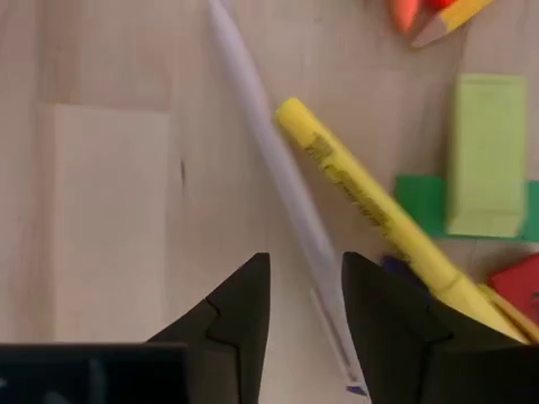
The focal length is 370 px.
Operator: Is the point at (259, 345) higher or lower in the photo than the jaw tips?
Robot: lower
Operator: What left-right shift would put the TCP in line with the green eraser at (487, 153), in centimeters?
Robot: right: 5.5 cm
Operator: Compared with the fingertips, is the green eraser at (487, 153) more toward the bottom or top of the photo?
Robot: top
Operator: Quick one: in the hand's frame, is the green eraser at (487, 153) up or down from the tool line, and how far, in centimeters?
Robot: up: 3.1 cm
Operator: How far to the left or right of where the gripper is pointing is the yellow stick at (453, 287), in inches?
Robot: right: 1.7 in
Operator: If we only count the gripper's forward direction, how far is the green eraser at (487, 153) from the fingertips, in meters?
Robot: 0.015 m
